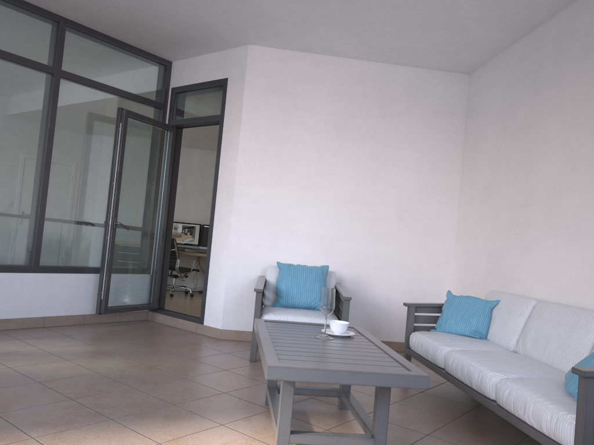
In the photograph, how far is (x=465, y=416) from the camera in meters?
3.26

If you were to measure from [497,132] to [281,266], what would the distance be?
2296mm

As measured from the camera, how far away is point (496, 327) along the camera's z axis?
3.73m

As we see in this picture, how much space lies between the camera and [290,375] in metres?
2.15

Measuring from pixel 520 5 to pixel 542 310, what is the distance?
7.33 feet

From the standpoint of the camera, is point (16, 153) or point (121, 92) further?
point (121, 92)

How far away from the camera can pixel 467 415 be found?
3273 mm

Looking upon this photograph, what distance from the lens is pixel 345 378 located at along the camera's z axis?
2.18 meters

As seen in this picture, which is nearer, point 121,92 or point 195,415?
point 195,415

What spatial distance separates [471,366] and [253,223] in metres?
2.62

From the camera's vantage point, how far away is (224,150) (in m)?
5.15

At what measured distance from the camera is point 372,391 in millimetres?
3619

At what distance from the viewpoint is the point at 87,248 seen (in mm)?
5135

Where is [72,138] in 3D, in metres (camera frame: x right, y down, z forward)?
(-2.17, -0.81, 4.96)

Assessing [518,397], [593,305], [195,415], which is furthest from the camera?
[593,305]

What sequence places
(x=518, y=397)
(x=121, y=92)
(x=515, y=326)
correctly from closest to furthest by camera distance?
1. (x=518, y=397)
2. (x=515, y=326)
3. (x=121, y=92)

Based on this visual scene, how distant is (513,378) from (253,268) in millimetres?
2823

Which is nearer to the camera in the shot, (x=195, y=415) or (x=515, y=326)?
(x=195, y=415)

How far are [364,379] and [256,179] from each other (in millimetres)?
3129

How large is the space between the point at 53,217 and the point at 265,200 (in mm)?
2012

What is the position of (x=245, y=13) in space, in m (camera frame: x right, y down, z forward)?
(-0.44, -1.78, 4.38)

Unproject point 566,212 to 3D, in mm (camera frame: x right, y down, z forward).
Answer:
(1861, -66, 3554)

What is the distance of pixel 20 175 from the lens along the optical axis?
4597mm
